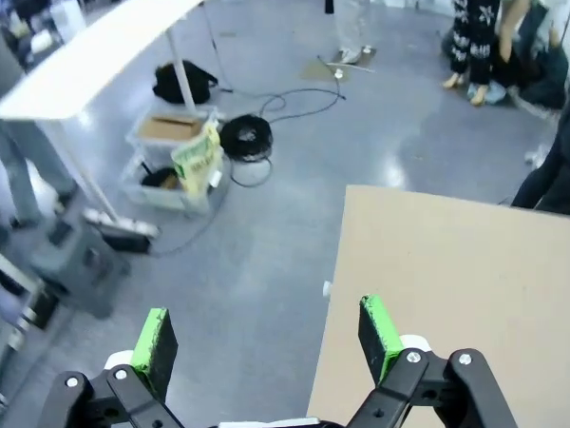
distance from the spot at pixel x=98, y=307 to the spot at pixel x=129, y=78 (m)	2.34
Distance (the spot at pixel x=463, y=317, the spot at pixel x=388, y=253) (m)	0.18
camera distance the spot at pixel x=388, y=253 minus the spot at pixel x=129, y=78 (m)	-2.29
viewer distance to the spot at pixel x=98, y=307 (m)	1.44
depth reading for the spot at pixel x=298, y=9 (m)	3.40
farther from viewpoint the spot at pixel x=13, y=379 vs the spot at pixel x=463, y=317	spot at pixel x=13, y=379
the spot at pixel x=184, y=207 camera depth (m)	1.86
